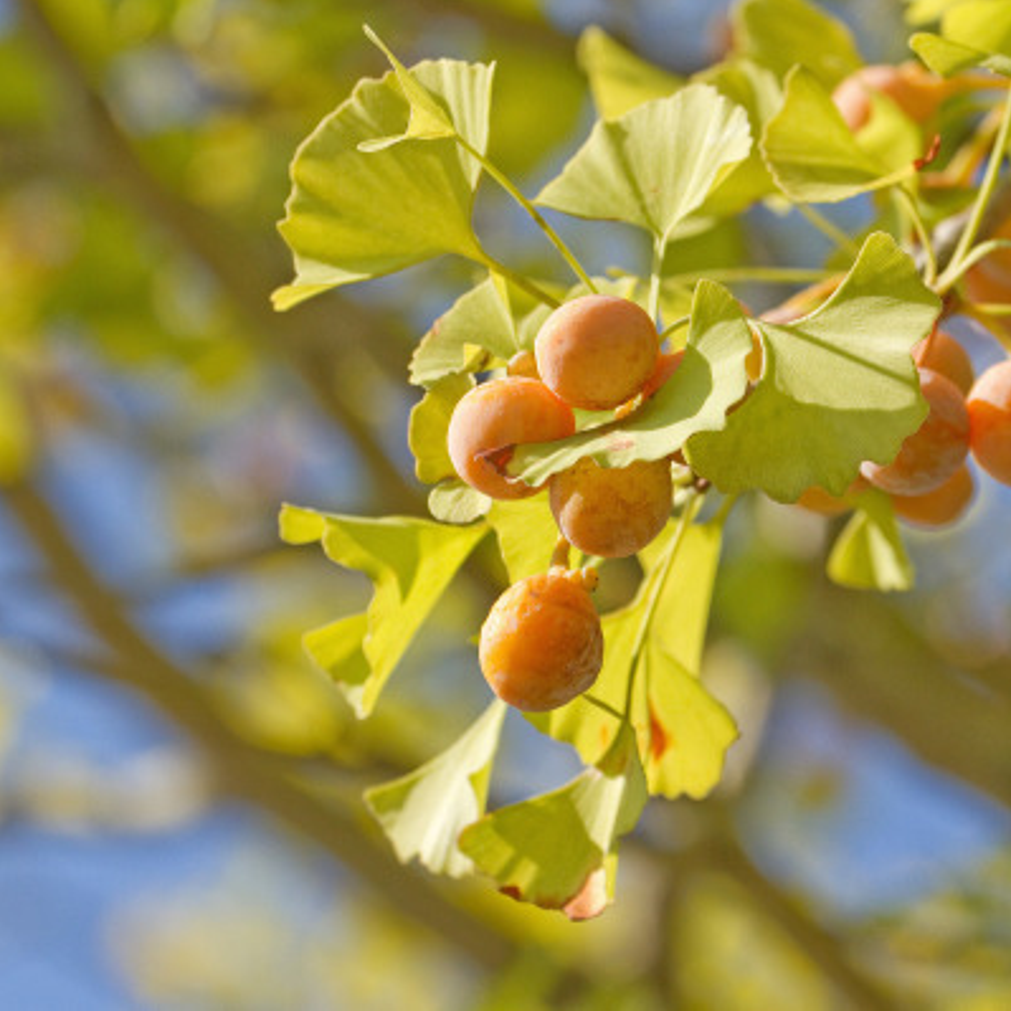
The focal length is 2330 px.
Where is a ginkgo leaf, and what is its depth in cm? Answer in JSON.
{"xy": [829, 386], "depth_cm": 42.4}
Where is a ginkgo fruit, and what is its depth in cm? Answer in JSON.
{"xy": [543, 639], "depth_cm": 43.9}
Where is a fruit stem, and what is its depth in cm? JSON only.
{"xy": [986, 183], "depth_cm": 45.8}
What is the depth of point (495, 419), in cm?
42.5
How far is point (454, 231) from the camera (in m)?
0.487
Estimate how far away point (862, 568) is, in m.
0.533
